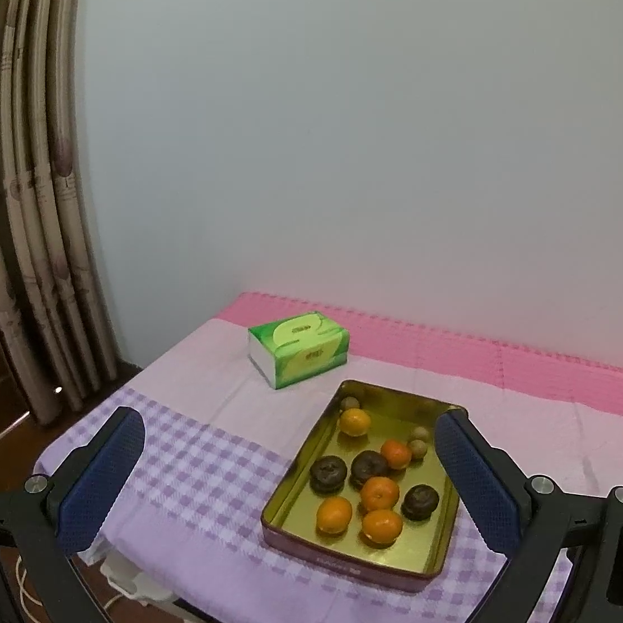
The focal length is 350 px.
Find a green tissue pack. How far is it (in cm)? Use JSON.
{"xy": [291, 350], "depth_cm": 49.4}
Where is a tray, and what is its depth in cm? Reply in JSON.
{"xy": [393, 413], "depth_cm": 43.6}
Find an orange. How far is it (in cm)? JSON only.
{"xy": [381, 527], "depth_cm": 27.1}
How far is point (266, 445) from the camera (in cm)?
40.5
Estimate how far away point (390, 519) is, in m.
0.275
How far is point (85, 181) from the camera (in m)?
0.954
